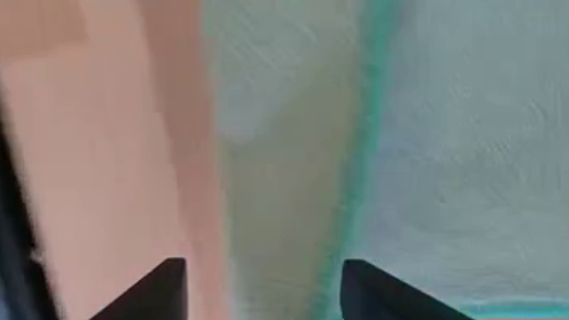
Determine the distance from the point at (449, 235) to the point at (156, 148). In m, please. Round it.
That's roughly 0.09 m.

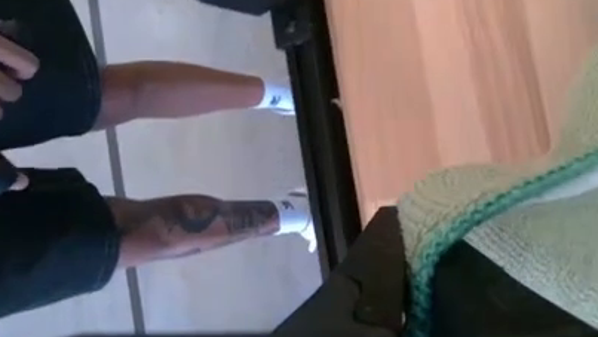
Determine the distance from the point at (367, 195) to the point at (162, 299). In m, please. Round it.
That's roughly 1.65 m.

